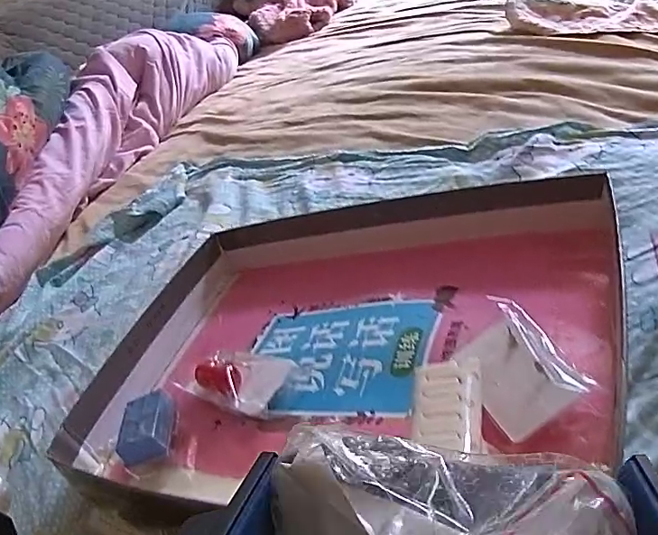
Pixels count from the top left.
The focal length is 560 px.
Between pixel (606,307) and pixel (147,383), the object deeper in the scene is pixel (147,383).
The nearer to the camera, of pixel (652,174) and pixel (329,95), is pixel (652,174).
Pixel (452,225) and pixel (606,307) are 13 centimeters apart.
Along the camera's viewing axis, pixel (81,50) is 157 centimeters out.
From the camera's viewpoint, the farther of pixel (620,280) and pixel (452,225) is pixel (452,225).
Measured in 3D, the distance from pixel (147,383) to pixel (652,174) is 37 centimeters.
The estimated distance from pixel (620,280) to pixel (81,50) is 179 centimeters.
